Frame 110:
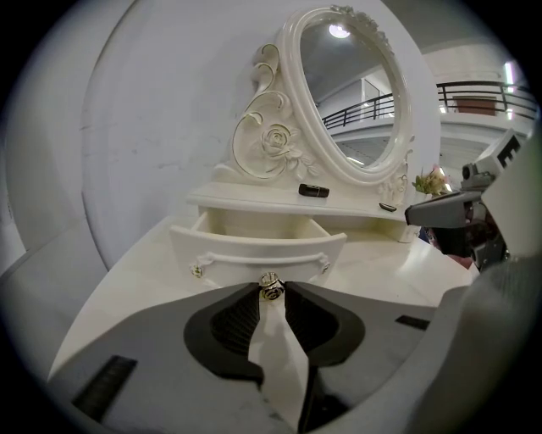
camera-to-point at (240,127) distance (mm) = 211
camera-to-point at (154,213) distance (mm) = 264
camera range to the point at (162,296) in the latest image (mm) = 106
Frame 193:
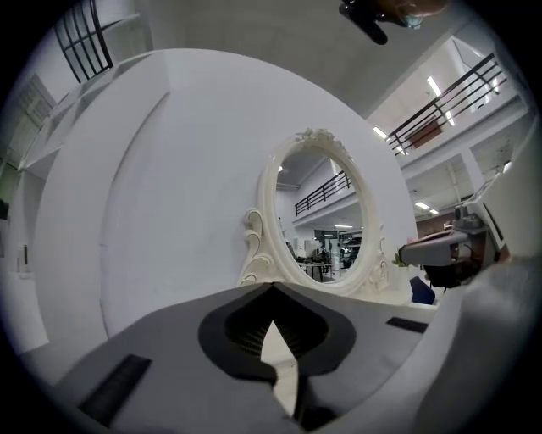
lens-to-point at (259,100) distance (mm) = 538
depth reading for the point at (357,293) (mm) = 392
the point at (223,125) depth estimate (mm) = 449
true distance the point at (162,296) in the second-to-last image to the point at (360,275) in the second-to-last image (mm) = 293
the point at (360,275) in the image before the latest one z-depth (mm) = 186
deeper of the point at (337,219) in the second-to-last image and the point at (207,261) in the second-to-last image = point at (337,219) in the second-to-last image
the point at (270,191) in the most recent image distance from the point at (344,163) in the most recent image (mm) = 437
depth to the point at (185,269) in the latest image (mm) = 316
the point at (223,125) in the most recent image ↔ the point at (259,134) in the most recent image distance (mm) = 157
